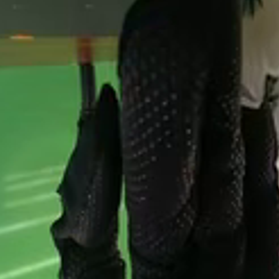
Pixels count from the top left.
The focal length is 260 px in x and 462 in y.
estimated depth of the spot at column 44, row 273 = 48 in
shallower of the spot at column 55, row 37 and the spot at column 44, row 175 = The spot at column 55, row 37
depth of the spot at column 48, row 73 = 47 in
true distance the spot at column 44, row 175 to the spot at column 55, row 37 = 39 in
